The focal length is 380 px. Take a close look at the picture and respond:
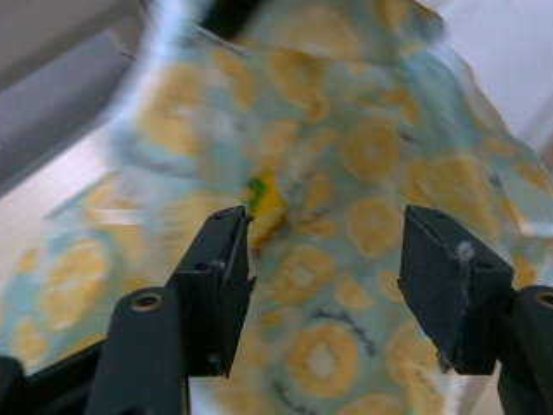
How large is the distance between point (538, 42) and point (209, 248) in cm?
43.3

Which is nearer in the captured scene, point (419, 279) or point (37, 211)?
point (419, 279)

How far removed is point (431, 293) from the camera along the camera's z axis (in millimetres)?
82

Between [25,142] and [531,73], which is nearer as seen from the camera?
[531,73]

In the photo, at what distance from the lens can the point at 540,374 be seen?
5.1 cm

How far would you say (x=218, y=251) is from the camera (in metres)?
0.079

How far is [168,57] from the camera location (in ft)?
0.669

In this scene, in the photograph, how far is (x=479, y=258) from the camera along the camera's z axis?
0.070 meters

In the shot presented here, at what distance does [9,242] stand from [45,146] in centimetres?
153.1

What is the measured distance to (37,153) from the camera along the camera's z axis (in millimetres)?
1668

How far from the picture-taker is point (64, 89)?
1.935 m

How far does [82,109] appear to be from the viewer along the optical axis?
5.870 feet

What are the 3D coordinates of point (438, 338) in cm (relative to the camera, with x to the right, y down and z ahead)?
(3.5, 2.8, 7.9)

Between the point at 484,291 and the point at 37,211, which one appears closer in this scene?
the point at 484,291

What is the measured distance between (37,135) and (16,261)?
5.459 feet

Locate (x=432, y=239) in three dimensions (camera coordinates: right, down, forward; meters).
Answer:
(0.034, 0.007, 0.081)

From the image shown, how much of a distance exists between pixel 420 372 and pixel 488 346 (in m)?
0.164
